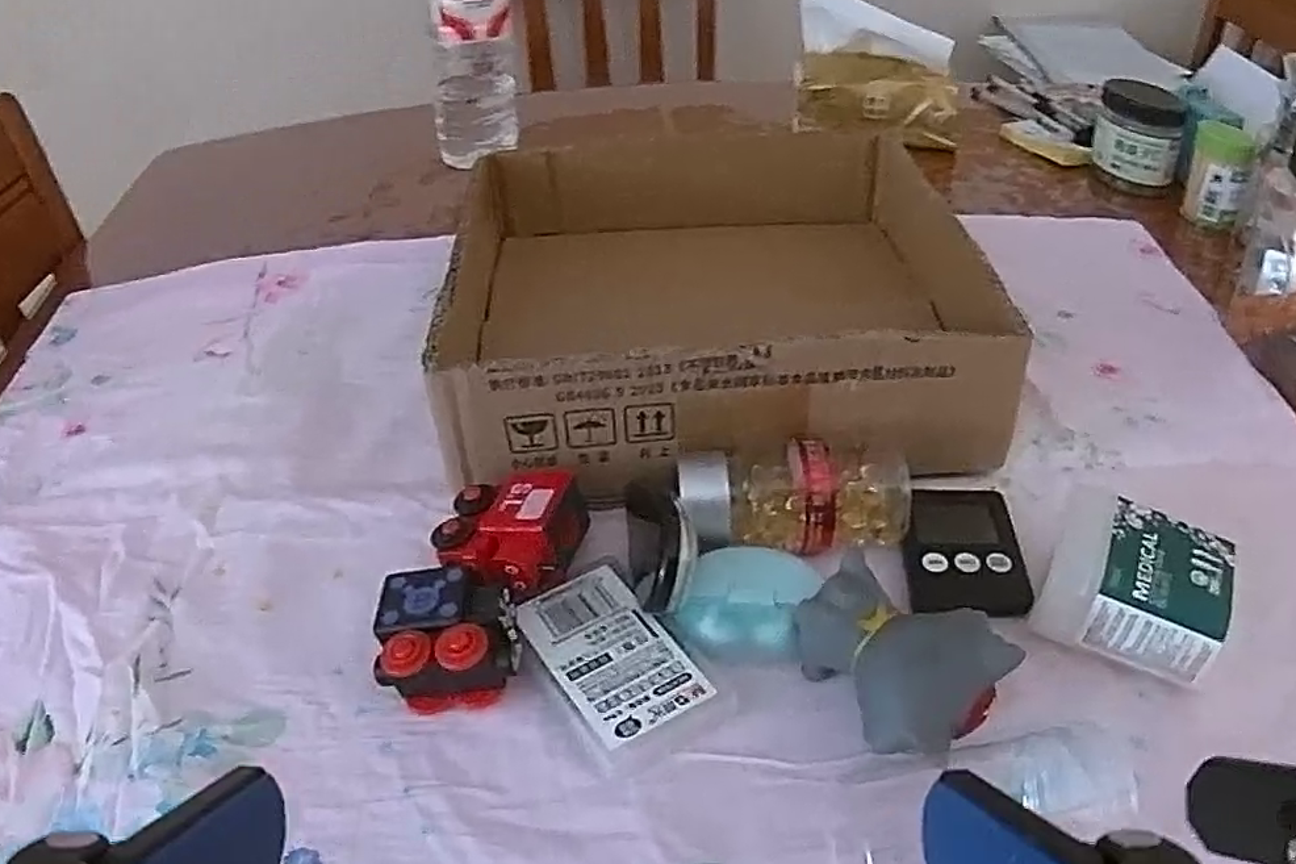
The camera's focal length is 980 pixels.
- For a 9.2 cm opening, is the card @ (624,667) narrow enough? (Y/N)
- Y
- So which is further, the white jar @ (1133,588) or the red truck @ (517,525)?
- the red truck
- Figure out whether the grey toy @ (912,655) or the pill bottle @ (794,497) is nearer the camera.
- the grey toy
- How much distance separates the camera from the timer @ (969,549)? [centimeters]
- approximately 38.5 cm
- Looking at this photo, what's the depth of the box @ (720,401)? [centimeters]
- approximately 38.7 cm
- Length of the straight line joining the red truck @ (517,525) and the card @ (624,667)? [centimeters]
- approximately 6.9 cm
